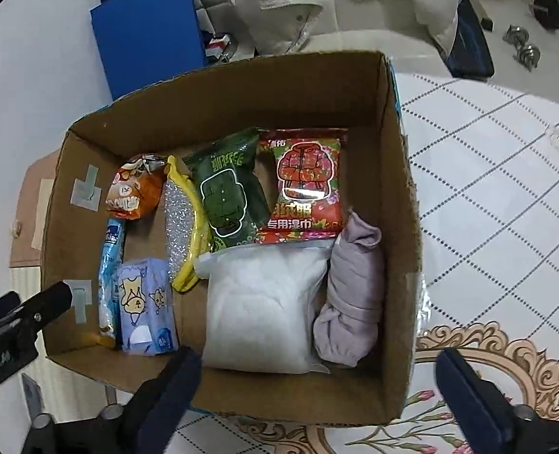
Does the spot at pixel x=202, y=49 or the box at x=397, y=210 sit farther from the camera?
spot at pixel x=202, y=49

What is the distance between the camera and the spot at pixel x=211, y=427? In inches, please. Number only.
10.5

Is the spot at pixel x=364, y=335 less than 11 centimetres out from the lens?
no

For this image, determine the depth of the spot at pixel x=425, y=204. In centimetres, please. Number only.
26.0

